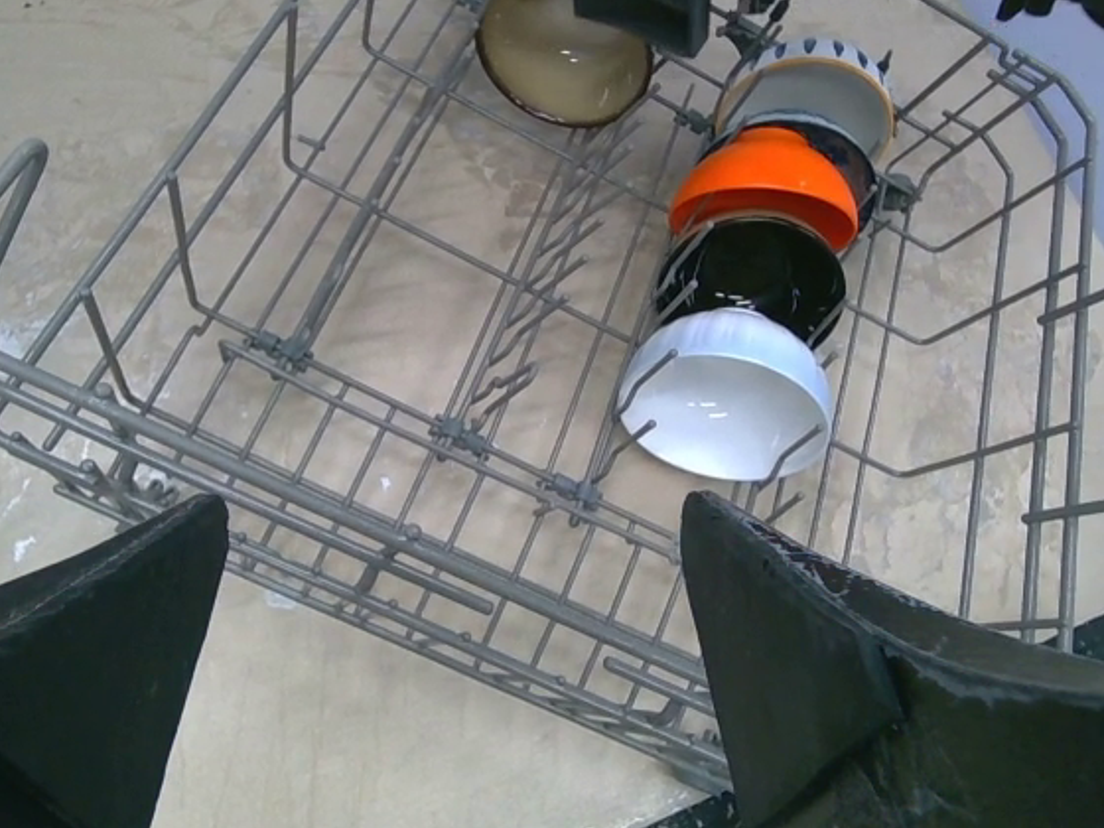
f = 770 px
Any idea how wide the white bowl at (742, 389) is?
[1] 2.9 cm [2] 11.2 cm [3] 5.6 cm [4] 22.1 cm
[2] 11.2 cm
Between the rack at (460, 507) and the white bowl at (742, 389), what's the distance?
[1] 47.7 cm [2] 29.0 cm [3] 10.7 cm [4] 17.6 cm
[4] 17.6 cm
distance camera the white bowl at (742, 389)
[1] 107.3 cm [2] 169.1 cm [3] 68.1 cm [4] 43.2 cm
[4] 43.2 cm
